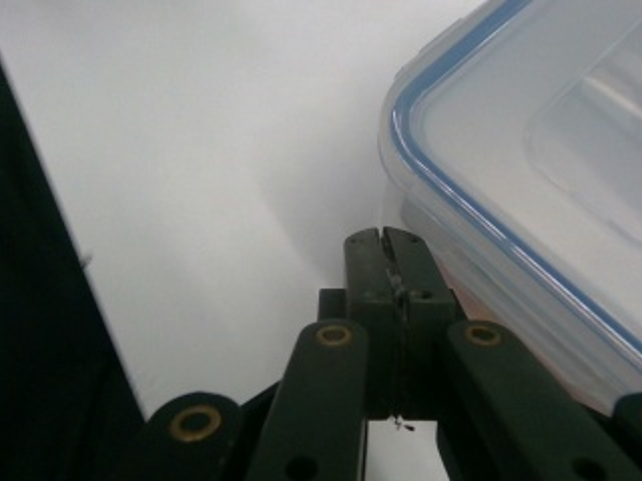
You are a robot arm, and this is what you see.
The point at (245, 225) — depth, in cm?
It's 16 cm away.

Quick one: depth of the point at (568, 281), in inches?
The depth is 6 in.

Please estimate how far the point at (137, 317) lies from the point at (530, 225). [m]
About 0.15 m.

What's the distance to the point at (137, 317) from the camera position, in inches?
Roughly 6 in from the viewpoint.

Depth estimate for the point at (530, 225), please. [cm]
Its depth is about 16 cm.

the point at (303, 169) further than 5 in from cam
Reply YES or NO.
YES

